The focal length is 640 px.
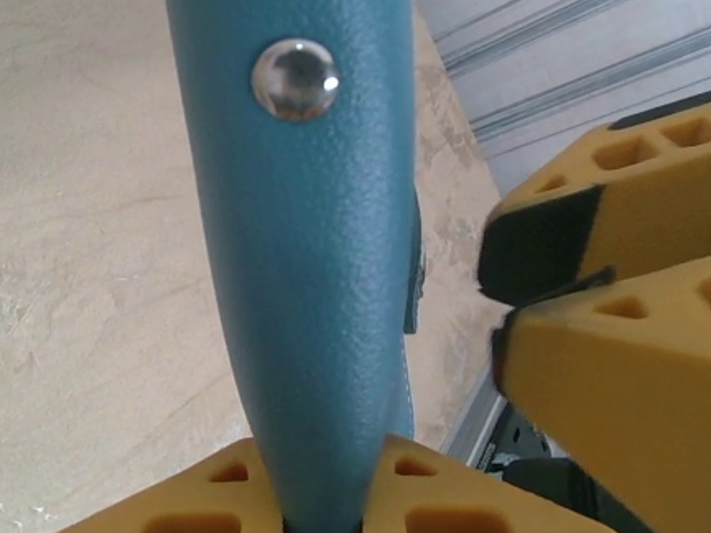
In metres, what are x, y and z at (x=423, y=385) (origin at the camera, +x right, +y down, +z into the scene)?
(0.046, 0.081, 0.449)

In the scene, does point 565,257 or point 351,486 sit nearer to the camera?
point 351,486

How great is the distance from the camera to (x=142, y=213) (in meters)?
0.290

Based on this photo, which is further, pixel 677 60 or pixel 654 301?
pixel 677 60

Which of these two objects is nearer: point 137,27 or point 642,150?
point 642,150

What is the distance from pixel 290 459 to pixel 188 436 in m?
0.238

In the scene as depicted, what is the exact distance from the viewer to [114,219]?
10.90 inches

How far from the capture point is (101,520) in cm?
6.9

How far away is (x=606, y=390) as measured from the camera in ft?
0.269

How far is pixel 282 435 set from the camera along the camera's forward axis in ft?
0.203

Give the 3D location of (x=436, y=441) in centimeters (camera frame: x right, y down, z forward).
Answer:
(5.5, 11.9, 44.7)

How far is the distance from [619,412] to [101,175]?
0.250 m

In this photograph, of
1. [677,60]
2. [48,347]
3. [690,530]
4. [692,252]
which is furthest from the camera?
[677,60]

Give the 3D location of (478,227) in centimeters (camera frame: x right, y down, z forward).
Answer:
(11.0, -3.5, 58.7)

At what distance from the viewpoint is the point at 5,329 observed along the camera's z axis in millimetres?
228

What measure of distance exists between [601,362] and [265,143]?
53 mm

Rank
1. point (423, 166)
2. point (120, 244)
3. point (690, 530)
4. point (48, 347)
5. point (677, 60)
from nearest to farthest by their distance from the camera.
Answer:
point (690, 530), point (48, 347), point (120, 244), point (423, 166), point (677, 60)

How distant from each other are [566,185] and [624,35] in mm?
569

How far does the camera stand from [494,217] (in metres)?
0.112

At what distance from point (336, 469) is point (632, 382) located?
0.127ft

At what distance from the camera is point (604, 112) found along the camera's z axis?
2.089 feet

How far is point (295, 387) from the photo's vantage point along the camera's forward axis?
0.059 meters
